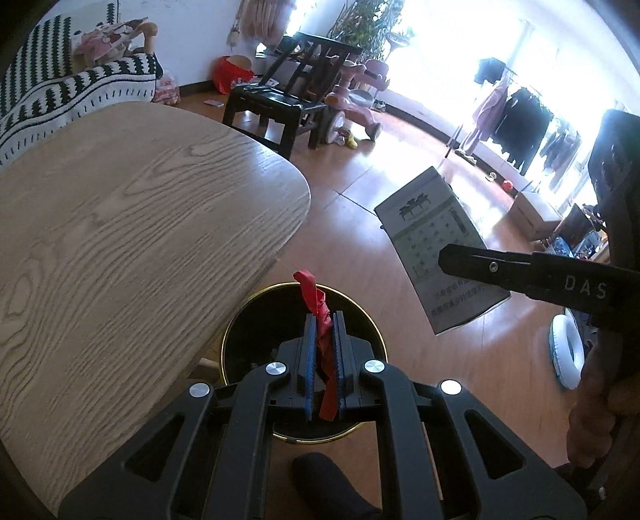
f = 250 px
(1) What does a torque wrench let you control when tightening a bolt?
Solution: How much twisting force is applied
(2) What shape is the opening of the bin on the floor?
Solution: Round
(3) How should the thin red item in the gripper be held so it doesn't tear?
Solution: Grip it gently, without yanking
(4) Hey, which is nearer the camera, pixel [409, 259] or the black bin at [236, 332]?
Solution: Pixel [409, 259]
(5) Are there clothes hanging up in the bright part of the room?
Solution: Yes, several garments are hanging near the window.
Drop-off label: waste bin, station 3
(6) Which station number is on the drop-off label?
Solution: The label says station 3.
